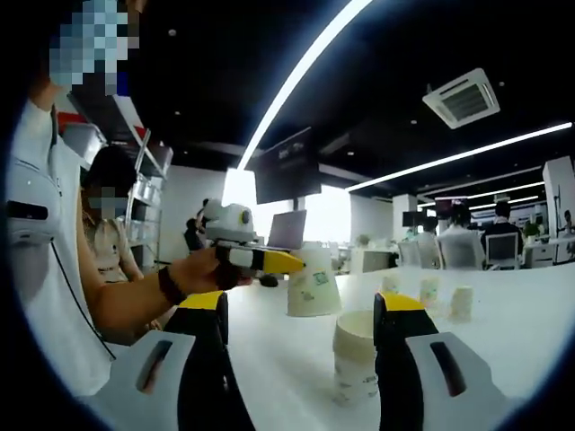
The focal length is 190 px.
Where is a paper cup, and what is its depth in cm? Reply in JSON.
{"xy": [312, 287], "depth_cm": 21.1}
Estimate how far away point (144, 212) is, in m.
2.73
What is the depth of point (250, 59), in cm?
177.4
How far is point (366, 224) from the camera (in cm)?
599.7
